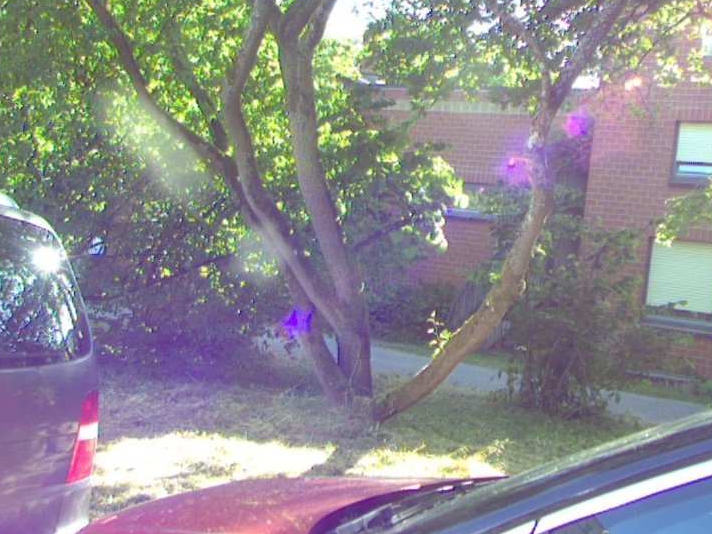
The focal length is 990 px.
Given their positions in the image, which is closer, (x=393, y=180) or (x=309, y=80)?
(x=309, y=80)

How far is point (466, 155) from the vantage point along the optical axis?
23.7m

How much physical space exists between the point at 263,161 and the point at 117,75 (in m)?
1.92

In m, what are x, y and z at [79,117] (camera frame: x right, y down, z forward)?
(-2.43, -1.27, 8.74)

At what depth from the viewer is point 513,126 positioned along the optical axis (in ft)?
76.1

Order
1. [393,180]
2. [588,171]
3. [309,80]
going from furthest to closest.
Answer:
[588,171] → [393,180] → [309,80]

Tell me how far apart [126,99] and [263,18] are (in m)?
3.05

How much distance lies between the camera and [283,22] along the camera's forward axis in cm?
810

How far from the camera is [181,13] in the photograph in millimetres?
8591

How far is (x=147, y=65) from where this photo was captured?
944 cm

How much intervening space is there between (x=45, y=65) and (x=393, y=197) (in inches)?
128

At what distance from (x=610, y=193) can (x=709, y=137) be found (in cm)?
215

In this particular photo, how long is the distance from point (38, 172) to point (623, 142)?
551 inches

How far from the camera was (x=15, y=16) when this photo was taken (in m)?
8.38

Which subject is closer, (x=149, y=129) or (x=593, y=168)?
(x=149, y=129)

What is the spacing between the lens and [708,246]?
18.9m

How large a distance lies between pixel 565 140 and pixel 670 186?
257 centimetres

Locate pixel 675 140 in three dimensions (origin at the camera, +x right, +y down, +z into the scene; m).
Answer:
(6.31, -2.40, 19.35)

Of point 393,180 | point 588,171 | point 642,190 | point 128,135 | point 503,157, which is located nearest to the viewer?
point 393,180

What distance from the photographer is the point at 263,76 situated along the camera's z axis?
9.21 metres

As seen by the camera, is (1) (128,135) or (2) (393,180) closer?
(2) (393,180)

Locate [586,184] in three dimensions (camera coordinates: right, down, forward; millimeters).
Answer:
(4993, -1713, 21217)

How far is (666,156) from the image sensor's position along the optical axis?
19.3 metres
